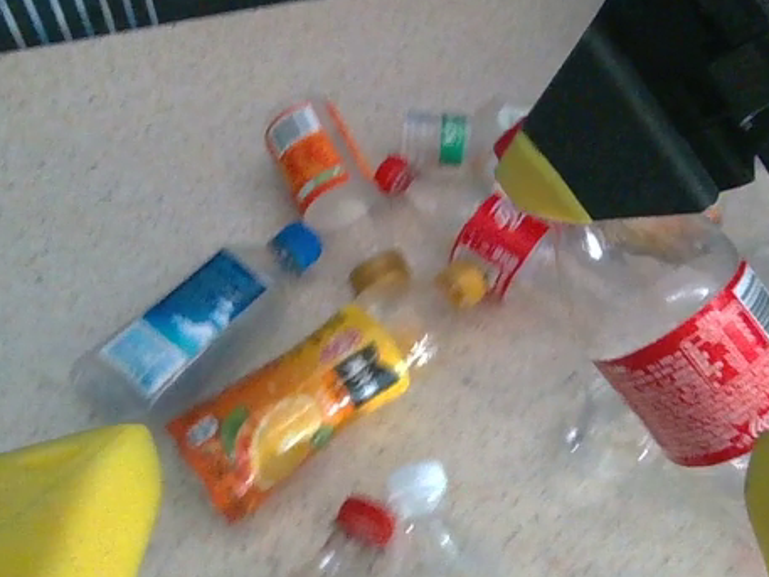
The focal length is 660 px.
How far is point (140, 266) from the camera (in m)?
0.448
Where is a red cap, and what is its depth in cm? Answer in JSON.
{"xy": [367, 522], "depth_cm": 32.8}
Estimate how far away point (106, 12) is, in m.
0.571
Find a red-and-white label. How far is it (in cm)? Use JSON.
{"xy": [734, 375], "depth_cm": 20.1}
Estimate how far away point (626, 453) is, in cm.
40.9
